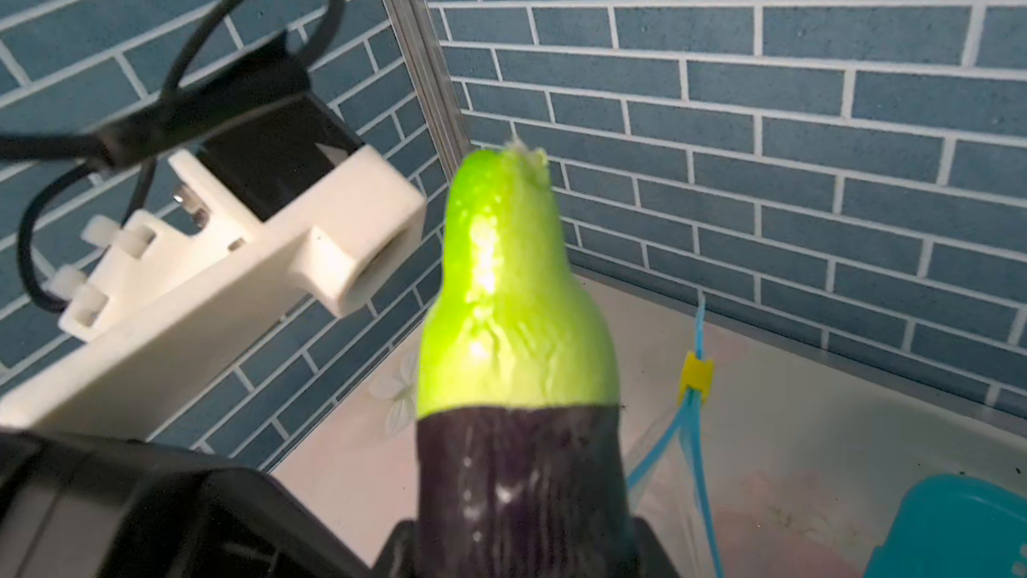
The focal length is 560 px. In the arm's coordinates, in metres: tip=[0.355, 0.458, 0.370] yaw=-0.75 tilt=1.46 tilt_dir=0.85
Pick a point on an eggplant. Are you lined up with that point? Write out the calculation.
Eggplant: pixel (518, 483)
Where the gripper would land if lowered straight down: (509, 549)
Offset right in the image ≈ 0.008 m
Offset up in the image ≈ -0.007 m, after correcting for the viewing angle (in raw pixels, the point is above the landing spot)
Image right, in the arm's axes = (cos(yaw), sin(yaw)) = (cos(-0.75), sin(-0.75)) = (0.732, -0.682)
Image up, in the arm's axes = (-sin(yaw), cos(yaw)) = (0.682, 0.732)
Move = offset right · image right + offset up · image up = 0.008 · (0.732, -0.682) + (-0.007) · (0.682, 0.732) = (0.001, -0.011) m
Target = tip + move = (0.355, 0.458) + (0.001, -0.011) = (0.356, 0.447) m
Length of the move = √(0.001² + (-0.011)²) = 0.011 m
Lined up (within 0.02 m)? 0.011 < 0.02, so yes
